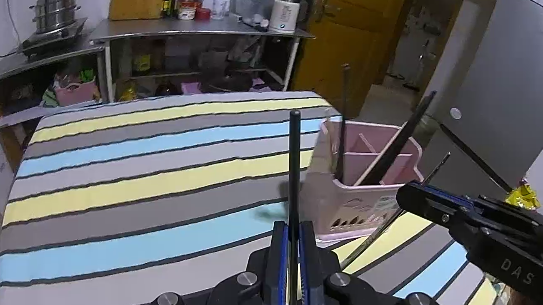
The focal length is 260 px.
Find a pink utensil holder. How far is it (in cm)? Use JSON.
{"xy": [340, 212], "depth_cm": 32.0}
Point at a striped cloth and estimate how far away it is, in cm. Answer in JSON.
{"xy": [132, 202], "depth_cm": 31.2}
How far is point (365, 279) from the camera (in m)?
0.312
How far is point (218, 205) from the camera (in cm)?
35.3
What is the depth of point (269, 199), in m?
0.387
